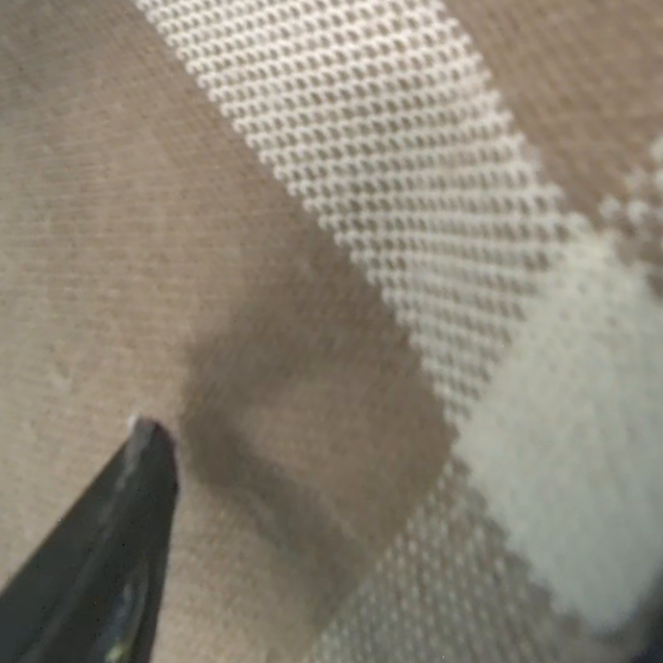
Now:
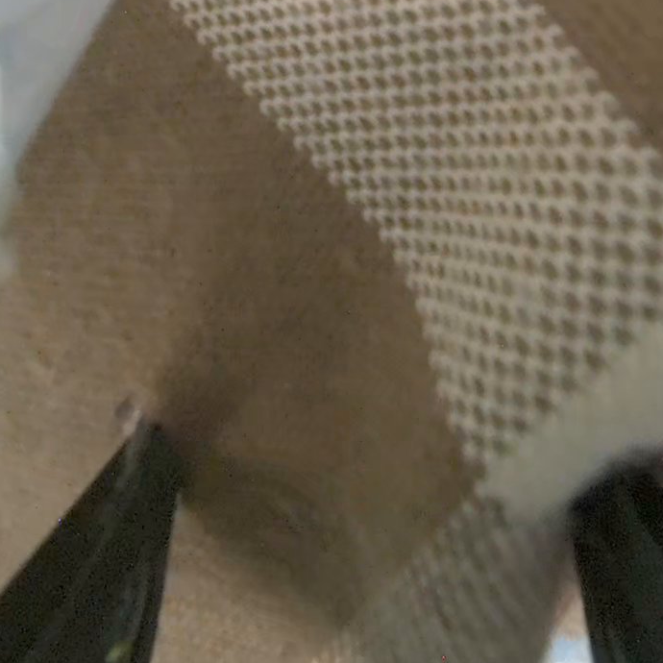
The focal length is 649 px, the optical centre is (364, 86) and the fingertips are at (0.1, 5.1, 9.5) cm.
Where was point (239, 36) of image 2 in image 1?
[219, 65]
